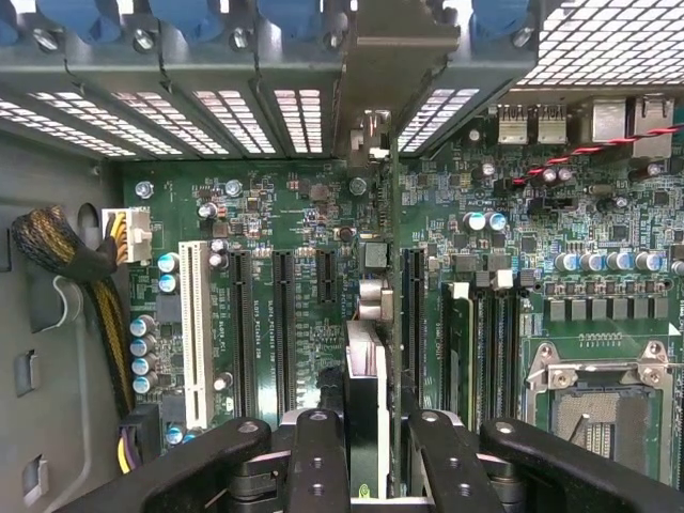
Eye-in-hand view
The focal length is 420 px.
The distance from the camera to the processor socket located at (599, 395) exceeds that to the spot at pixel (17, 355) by 69 millimeters.
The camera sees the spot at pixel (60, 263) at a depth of 133 millimeters.
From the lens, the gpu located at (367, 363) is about 123 millimeters away.
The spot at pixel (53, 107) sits 113 millimeters from the camera.
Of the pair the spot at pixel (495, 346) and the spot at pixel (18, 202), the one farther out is the spot at pixel (495, 346).
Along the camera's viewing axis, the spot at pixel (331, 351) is 204 millimeters out.
